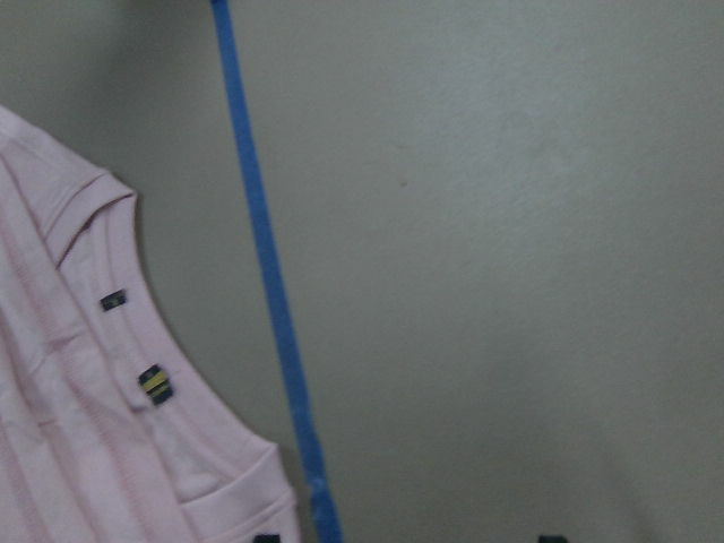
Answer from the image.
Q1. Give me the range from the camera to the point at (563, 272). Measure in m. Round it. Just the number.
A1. 0.23

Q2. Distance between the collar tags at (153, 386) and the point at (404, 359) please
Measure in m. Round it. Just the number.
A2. 0.12

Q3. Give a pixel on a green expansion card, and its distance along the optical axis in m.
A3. no green expansion card visible

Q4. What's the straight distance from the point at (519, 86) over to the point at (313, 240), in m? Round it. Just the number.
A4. 0.13

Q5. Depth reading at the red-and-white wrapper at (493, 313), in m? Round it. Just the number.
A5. not found

